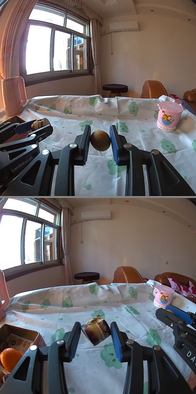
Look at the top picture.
Between the point at (x=47, y=116) and the round brown kiwi @ (x=100, y=140), how far is it?
(A) 34.9 cm (B) 15.9 cm (C) 76.7 cm
A
hey which is further back, the pink lidded cartoon cup @ (x=169, y=118) or the point at (x=137, y=155)
(A) the pink lidded cartoon cup @ (x=169, y=118) (B) the point at (x=137, y=155)
A
Let me know the depth of the point at (x=111, y=30).
(A) 120.0 cm (B) 208.1 cm (C) 69.2 cm
B
Tell me how far into the scene the round brown kiwi @ (x=100, y=140) sits, measured from the camera.
(A) 20.7 cm (B) 43.5 cm (C) 9.9 cm (D) 91.2 cm
C
